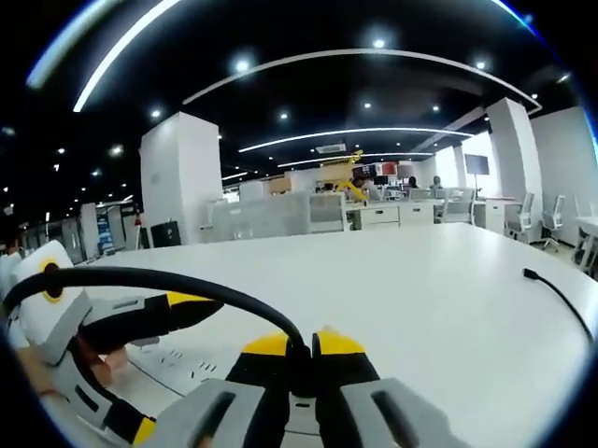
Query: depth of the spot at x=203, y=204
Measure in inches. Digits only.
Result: 107.3
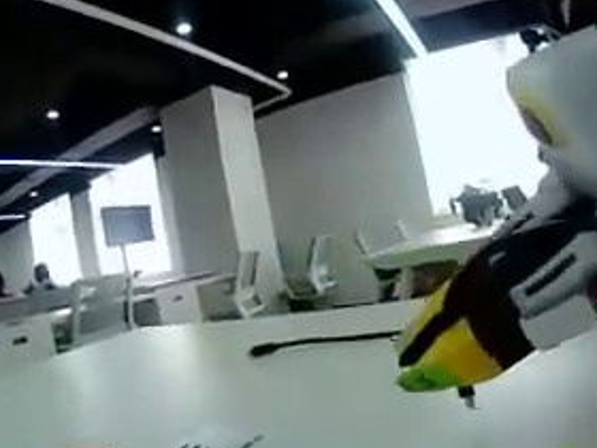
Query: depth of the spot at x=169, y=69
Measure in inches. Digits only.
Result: 159.4
